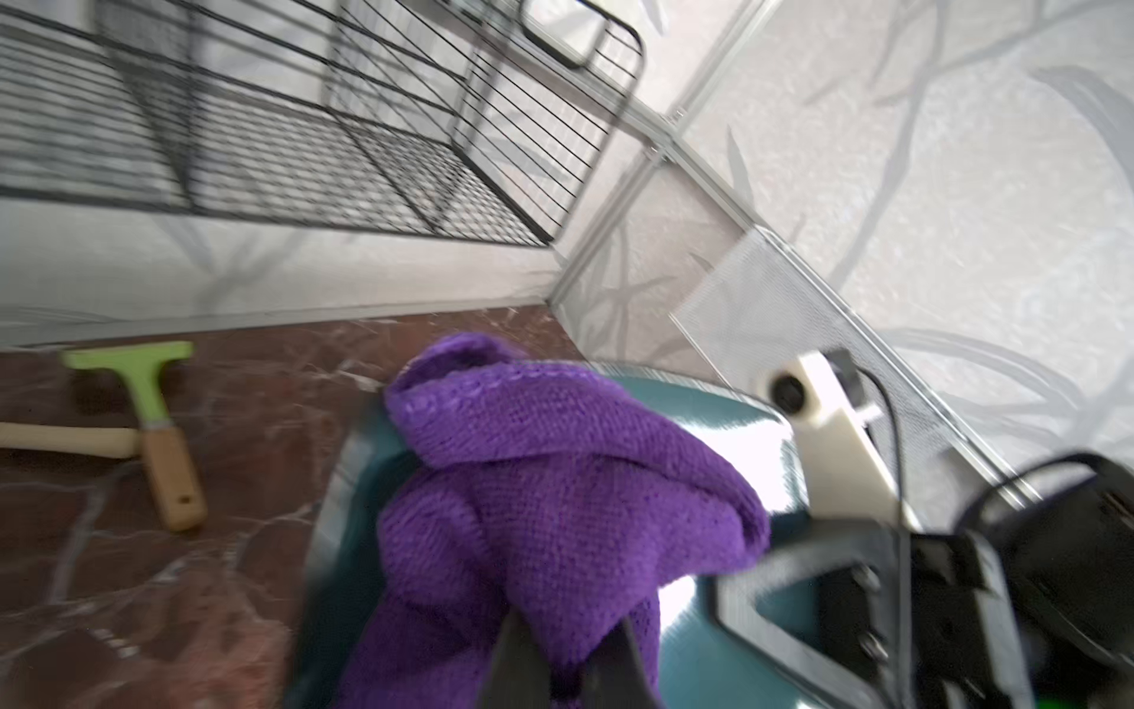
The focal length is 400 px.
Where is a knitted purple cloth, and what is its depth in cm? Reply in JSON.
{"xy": [569, 503], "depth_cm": 7.5}
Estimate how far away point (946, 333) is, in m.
0.541
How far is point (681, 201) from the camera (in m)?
0.726
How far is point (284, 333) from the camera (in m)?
0.473
